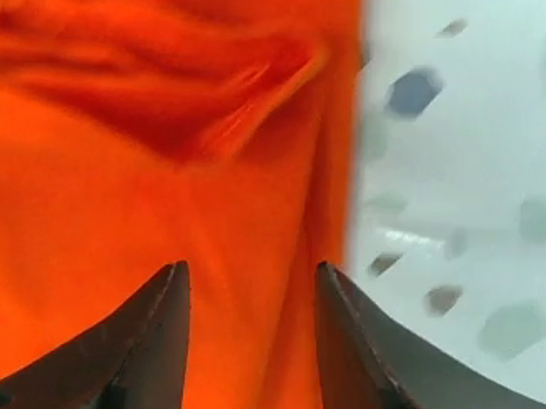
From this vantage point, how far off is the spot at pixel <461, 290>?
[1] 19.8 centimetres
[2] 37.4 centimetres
[1]

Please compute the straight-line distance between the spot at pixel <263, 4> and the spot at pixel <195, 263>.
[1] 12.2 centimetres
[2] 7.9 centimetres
[2]

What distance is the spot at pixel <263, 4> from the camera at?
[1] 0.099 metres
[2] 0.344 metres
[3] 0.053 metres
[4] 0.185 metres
[4]

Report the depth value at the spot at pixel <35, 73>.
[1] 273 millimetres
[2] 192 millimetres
[2]

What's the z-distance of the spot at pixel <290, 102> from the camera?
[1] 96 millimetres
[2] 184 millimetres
[2]

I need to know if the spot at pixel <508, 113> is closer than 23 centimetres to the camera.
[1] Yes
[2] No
[1]

